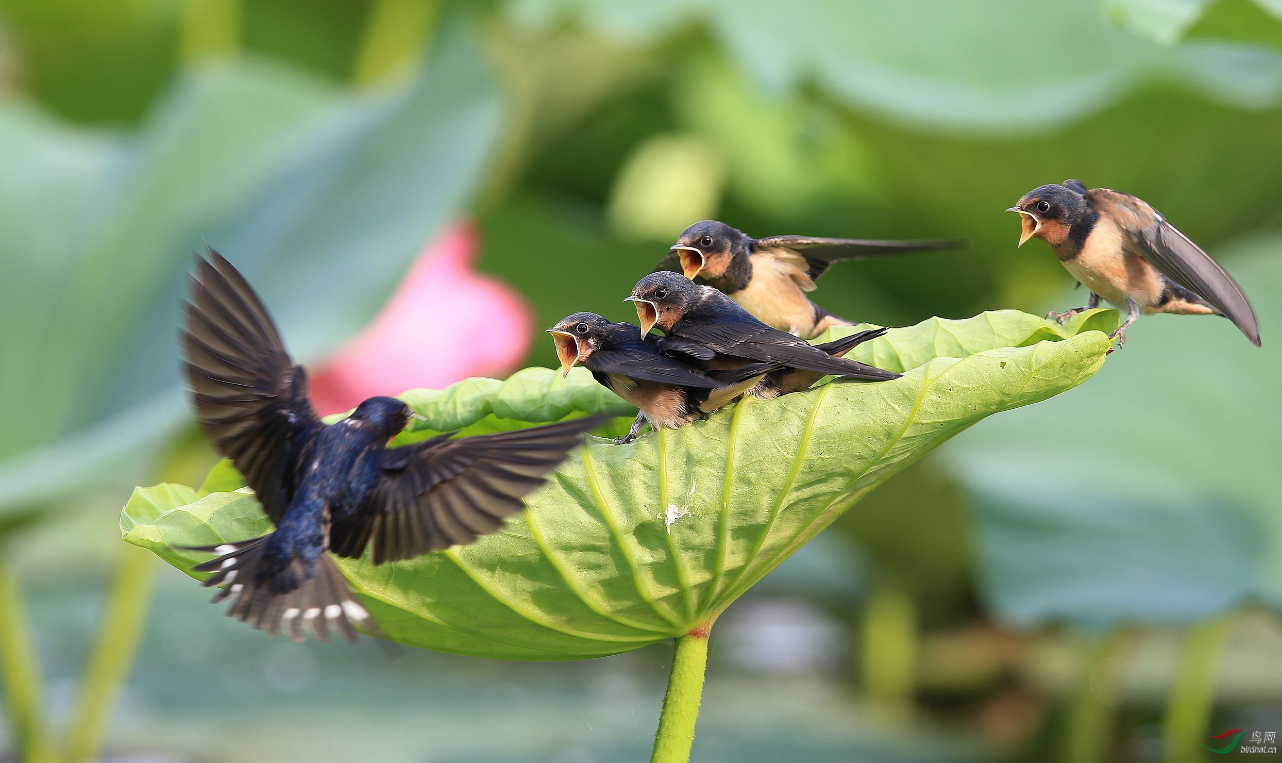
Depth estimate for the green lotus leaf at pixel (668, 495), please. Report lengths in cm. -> 89.1 cm
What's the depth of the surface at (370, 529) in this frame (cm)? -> 86.1 cm
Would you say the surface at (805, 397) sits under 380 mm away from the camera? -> no
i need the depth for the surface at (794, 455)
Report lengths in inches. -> 34.6 in
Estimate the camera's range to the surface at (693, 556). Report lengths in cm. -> 91.5 cm
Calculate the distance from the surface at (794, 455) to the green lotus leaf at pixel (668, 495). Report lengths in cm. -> 6.3 cm
